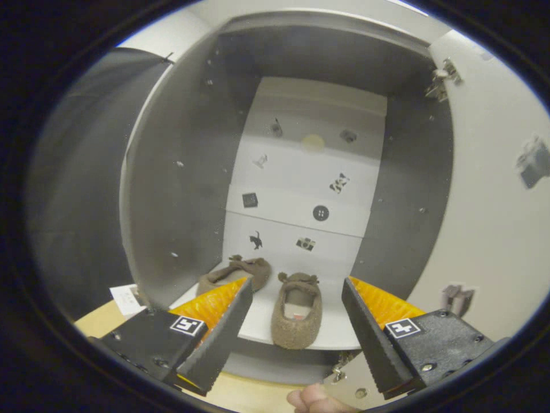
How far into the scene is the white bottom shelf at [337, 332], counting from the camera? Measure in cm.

~23.3 centimeters

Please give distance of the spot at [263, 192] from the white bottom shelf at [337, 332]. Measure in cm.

~37.9 centimeters

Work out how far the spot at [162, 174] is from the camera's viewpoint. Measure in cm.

~22.1 centimeters

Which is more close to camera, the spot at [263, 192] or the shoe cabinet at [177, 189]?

the shoe cabinet at [177, 189]

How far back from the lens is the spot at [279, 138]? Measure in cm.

~42.3 centimeters

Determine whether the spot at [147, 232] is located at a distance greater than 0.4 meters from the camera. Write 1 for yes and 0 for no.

0

